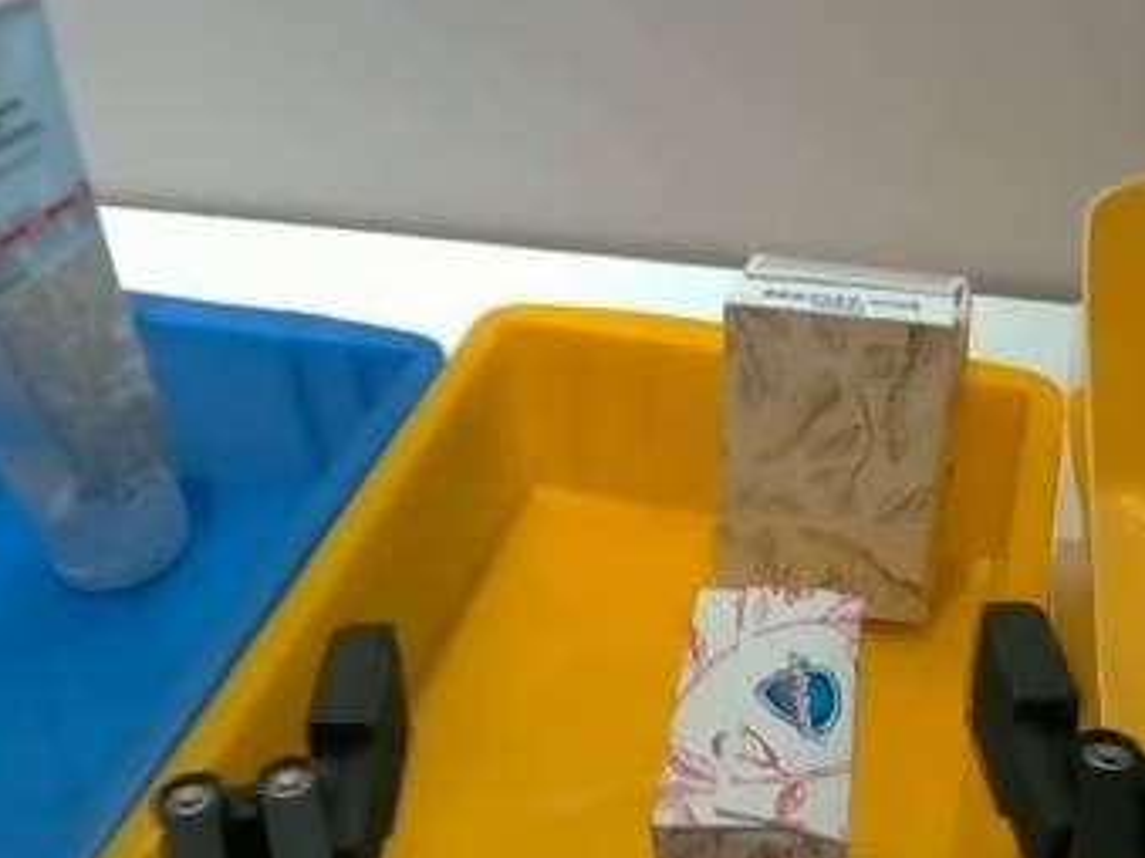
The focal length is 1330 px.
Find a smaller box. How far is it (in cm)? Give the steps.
Location: (761, 758)
Edges: (662, 753), (848, 761)
Span in pixels = sqrt((848 - 662)**2 + (761 - 753)**2) = 186 px
Physical span ~ 3.0 cm
Depth = focal length * physical span / span in pixels = 1330 * 3.0 / 186 = 21.5 cm
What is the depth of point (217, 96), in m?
0.539
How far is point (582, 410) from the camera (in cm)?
40.3
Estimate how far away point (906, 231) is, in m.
0.503
